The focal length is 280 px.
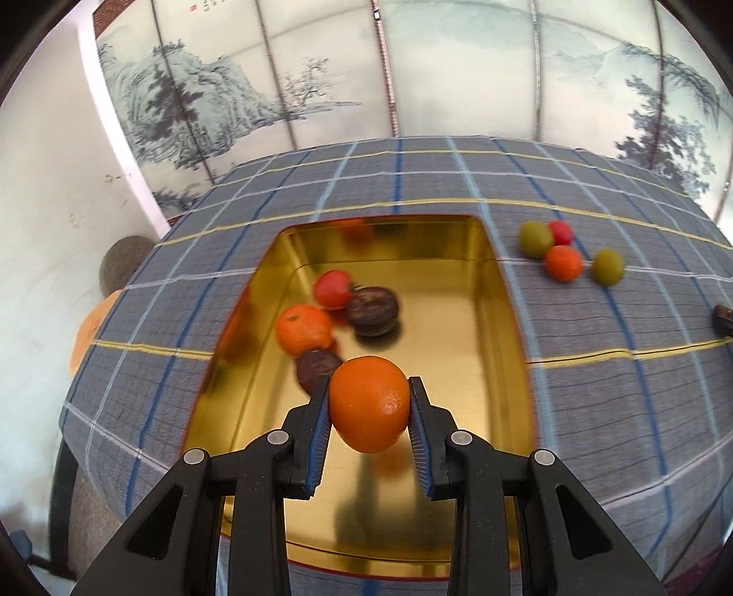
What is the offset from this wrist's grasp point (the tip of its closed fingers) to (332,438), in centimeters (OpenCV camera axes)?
(-2.1, 4.5, 3.0)

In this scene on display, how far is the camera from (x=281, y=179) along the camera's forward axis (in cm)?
46.6

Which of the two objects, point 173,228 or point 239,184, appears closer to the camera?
point 173,228

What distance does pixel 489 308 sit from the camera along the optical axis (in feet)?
0.634

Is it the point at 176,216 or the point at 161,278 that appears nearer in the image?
the point at 161,278

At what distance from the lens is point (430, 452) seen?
70mm

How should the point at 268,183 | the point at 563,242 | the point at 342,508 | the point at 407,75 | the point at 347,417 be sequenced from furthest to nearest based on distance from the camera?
the point at 407,75, the point at 268,183, the point at 563,242, the point at 342,508, the point at 347,417

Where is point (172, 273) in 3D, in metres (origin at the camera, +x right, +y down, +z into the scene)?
(-0.275, -0.051, 0.324)

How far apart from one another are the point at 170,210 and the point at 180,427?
5.568 feet

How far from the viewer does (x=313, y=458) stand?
2.78 inches

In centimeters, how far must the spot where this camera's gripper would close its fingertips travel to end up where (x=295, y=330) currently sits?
7.3

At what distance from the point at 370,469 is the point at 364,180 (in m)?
0.380

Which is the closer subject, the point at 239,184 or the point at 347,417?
the point at 347,417

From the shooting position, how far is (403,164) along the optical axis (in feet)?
1.379

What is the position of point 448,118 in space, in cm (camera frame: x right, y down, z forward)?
(26.2, -62.2, 73.1)

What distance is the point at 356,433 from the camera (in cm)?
9.3

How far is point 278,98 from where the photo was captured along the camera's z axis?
2.846 ft

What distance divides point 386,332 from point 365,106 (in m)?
0.910

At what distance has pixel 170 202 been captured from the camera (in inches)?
50.16

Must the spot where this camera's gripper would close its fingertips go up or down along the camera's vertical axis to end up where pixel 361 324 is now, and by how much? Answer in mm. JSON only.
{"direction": "up", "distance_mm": 25}

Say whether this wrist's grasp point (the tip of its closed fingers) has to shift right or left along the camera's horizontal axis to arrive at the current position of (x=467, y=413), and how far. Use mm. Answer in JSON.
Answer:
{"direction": "right", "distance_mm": 62}

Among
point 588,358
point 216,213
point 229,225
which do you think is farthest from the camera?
point 216,213

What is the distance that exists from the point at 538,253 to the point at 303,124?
1074mm

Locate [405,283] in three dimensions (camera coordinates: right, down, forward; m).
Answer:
(0.032, -0.022, 0.236)

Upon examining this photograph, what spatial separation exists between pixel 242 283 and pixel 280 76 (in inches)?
41.16

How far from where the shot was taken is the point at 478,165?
0.392 meters

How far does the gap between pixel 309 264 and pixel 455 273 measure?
0.451 feet
